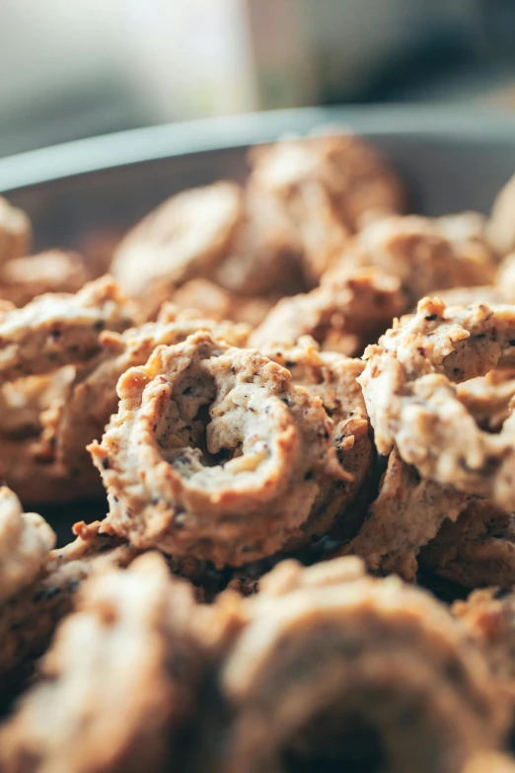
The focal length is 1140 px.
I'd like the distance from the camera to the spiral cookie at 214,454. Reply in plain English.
Maybe 7.7 inches.
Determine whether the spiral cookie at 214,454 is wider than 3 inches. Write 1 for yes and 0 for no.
0
